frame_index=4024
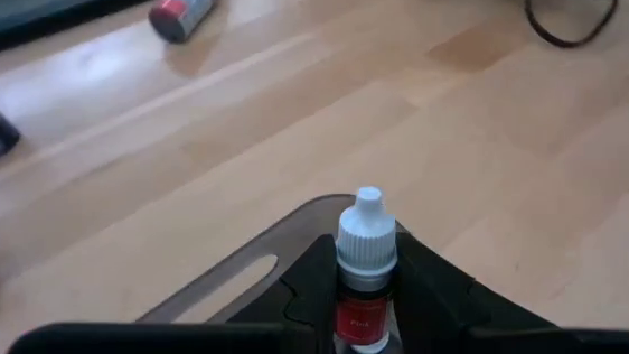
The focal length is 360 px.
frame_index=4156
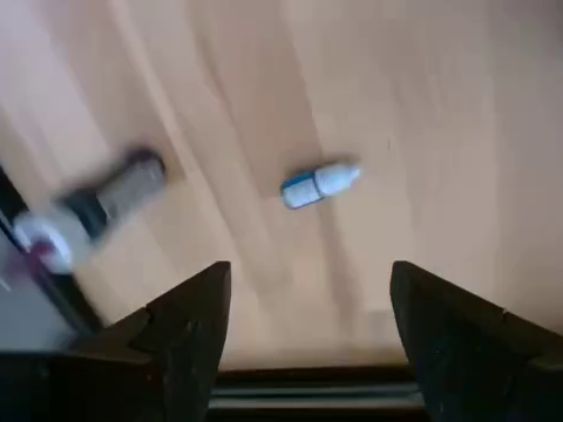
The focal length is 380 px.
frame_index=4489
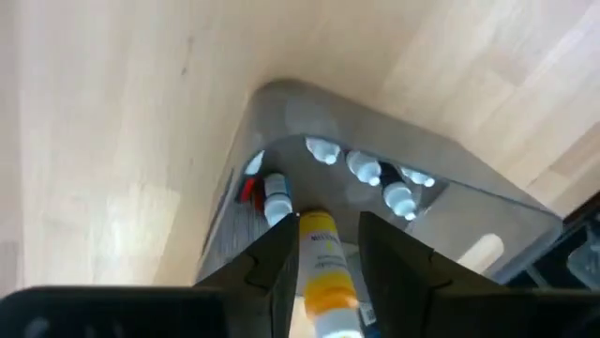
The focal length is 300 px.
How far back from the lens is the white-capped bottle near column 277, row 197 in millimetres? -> About 192 millimeters from the camera.
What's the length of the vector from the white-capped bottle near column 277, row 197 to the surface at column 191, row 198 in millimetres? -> Estimated: 75 millimeters.
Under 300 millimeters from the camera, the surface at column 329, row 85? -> yes
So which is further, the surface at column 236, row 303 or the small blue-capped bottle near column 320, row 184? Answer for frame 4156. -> The farther one is the surface at column 236, row 303.
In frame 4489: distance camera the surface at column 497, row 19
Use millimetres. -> Somewhere near 181 millimeters.
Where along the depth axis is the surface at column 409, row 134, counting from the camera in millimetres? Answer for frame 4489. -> Close to 195 millimeters.
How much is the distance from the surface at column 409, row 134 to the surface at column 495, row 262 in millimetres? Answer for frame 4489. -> approx 112 millimeters
